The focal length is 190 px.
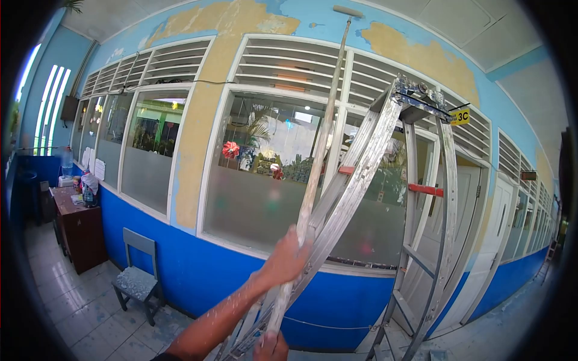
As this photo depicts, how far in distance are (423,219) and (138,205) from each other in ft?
7.958

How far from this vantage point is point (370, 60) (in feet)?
3.520

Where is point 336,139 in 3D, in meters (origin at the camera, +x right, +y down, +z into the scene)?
(0.274, -0.212, 1.079)

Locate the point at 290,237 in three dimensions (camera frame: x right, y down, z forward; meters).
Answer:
(-0.002, 0.121, 0.346)

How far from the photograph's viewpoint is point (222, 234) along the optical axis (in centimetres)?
118.0

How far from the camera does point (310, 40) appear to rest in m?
1.073

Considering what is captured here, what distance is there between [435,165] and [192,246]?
6.169 feet

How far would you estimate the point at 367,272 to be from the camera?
1.072 metres

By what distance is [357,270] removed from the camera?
108.0 centimetres

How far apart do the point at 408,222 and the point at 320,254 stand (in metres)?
0.549

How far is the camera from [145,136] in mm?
3629

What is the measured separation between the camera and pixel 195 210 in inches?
45.91

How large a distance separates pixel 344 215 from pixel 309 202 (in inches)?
4.87

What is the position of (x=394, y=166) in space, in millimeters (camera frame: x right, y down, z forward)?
(1987, -157, 3150)

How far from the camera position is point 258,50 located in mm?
1197

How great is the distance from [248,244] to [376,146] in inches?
41.63

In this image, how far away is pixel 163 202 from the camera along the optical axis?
122.2 cm
